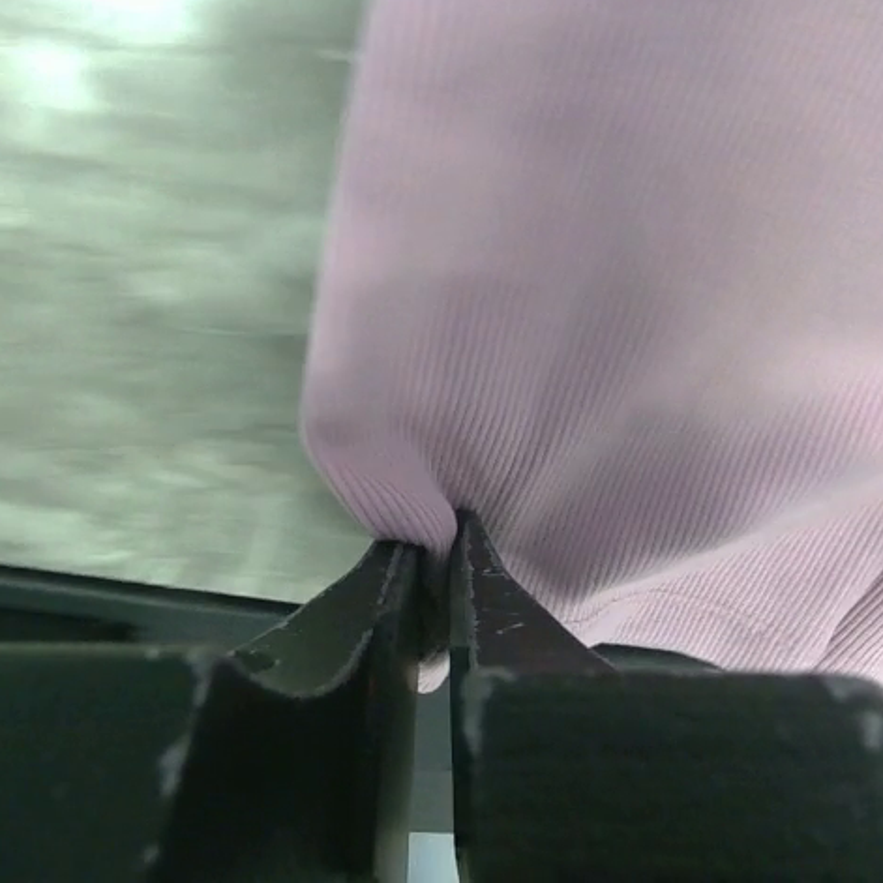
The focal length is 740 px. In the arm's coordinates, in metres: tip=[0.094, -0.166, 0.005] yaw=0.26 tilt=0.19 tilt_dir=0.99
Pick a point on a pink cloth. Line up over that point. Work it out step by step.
Pink cloth: pixel (696, 284)
Spot straight below the gripper: (442, 524)
Offset right in the image ≈ 0.041 m
Offset up in the image ≈ 0.055 m
Image right, in the arm's axes = (cos(yaw), sin(yaw)) = (cos(0.26), sin(0.26)) = (0.966, 0.257)
Image up, in the arm's axes = (-sin(yaw), cos(yaw)) = (-0.257, 0.966)
Move = offset right * image right + offset up * image up = 0.041 * (0.966, 0.257) + 0.055 * (-0.257, 0.966) = (0.025, 0.064) m
Target = tip + move = (0.094, -0.166) + (0.025, 0.064) = (0.119, -0.102) m
Distance to move = sqrt(0.025^2 + 0.064^2) = 0.069 m
Lined up already (within 0.02 m)? 0.069 >= 0.02, so no
